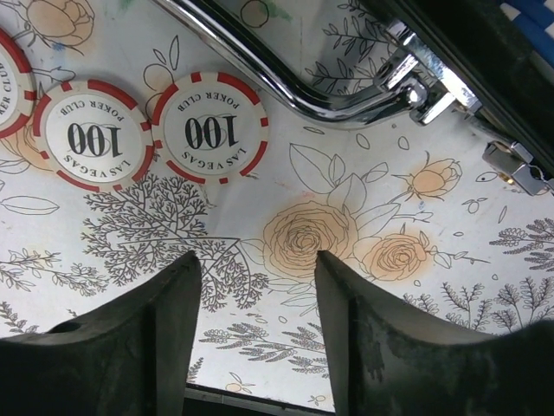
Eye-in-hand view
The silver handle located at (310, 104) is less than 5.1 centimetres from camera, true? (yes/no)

no

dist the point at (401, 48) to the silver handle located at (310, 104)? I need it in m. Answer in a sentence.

Taking depth into account, the point at (401, 48) and the silver handle located at (310, 104) are 0.03 metres apart.

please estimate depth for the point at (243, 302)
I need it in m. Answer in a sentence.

Looking through the camera, the point at (243, 302) is about 0.17 metres away.

